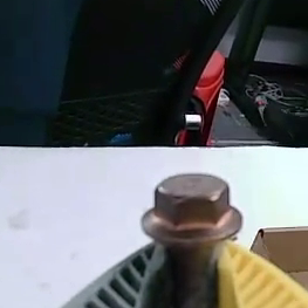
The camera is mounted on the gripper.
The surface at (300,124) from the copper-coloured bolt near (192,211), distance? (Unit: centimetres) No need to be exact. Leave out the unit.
200
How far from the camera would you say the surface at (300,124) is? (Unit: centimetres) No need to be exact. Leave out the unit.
203
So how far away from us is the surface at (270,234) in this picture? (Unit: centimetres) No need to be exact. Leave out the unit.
39
